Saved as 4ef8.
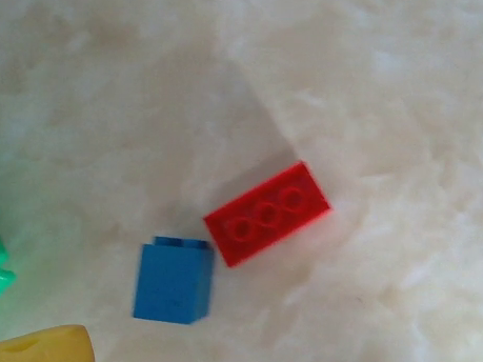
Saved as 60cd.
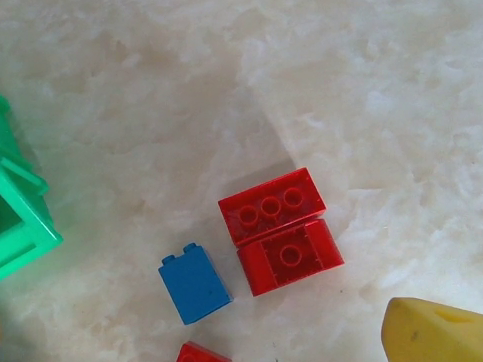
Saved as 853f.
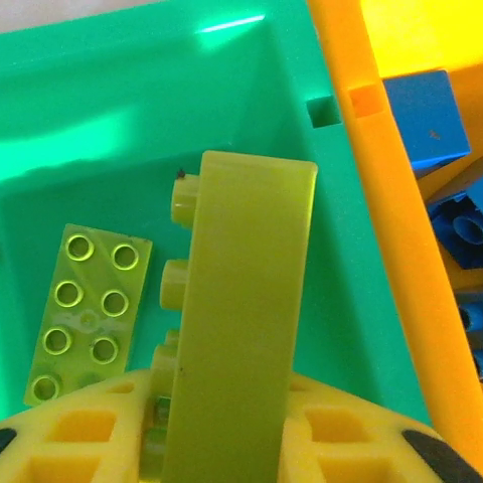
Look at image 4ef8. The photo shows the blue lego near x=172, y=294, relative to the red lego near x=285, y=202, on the left.
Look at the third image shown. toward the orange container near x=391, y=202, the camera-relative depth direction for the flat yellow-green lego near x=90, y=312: closer
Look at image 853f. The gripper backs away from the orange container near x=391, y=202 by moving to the left.
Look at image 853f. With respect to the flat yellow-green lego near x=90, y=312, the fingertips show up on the right side of the frame.
